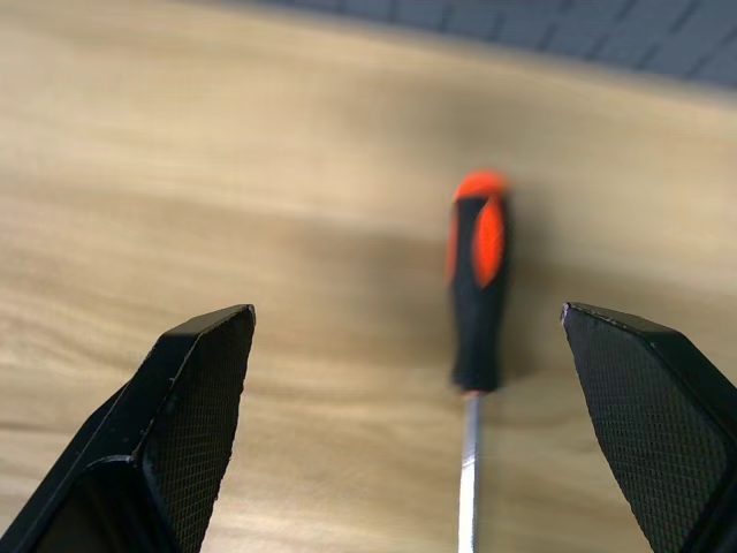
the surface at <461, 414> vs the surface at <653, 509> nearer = surface at <653, 509>
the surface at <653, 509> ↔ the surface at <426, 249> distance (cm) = 13
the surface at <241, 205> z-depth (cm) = 19
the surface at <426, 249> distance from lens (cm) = 19
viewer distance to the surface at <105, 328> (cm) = 18
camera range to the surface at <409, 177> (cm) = 20
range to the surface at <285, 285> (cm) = 19
